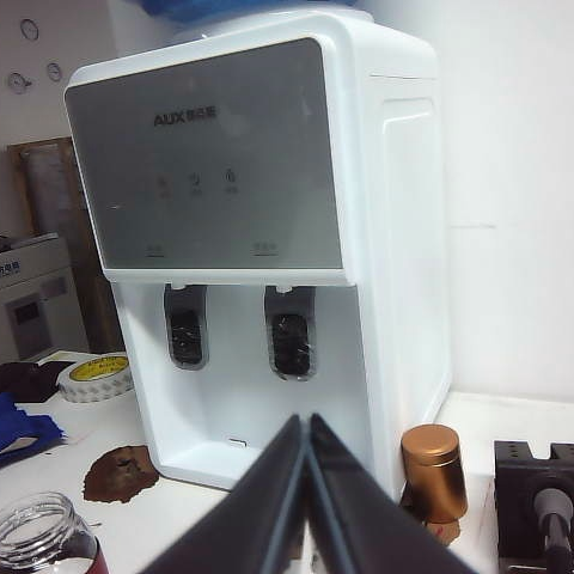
Q1. Moving forward 20 cm along where it's aimed, does the hand stay short of the dispenser near (260, 156)? Format: JSON
A1. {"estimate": true}

Q2. Is the bottle near (37, 535) less than 20 cm from where the fingers end? Format: JSON
A2. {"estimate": false}

